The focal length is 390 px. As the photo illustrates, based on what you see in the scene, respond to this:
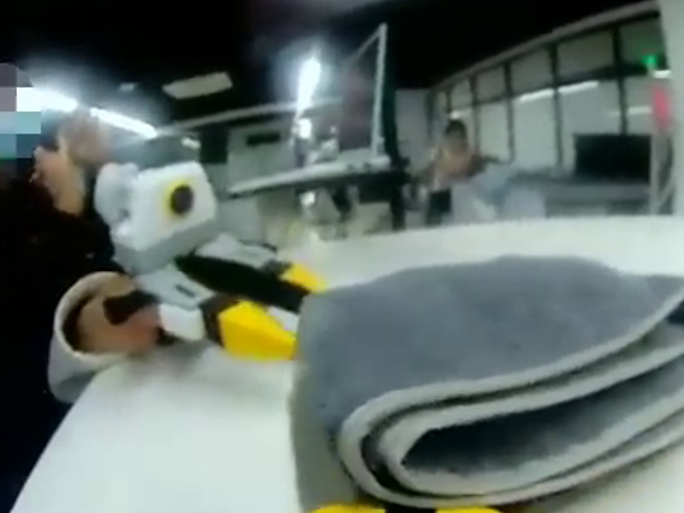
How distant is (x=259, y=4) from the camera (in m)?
0.827

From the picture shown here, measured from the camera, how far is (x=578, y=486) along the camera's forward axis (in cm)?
12.0

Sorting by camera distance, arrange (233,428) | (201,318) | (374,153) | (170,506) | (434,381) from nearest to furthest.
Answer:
(434,381), (170,506), (233,428), (201,318), (374,153)

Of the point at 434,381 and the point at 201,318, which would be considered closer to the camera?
the point at 434,381

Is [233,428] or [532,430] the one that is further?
[233,428]

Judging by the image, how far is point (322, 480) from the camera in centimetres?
14.8

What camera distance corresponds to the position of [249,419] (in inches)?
8.30

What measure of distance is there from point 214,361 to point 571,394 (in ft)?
0.862

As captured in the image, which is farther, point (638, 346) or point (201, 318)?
point (201, 318)

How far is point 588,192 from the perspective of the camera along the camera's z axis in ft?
6.810

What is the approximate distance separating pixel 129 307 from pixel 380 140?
51.8 centimetres

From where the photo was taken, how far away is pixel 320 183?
66.4cm

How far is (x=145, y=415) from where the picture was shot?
0.222 m

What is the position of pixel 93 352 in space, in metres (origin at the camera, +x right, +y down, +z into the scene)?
(-0.226, 0.074, 0.296)

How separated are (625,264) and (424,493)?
0.479 m

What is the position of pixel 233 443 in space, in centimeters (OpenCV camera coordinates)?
(-6.1, 9.7, 18.9)

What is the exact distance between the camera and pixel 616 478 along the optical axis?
0.117 metres

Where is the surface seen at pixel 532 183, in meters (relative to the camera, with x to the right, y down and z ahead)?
(1.096, -0.465, 2.110)

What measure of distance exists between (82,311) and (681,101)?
3171mm

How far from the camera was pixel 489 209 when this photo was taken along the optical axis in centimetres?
225.5

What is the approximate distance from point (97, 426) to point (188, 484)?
103mm

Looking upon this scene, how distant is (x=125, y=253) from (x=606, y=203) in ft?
8.660

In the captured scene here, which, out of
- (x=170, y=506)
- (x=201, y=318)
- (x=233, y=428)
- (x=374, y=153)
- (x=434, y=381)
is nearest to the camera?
(x=434, y=381)
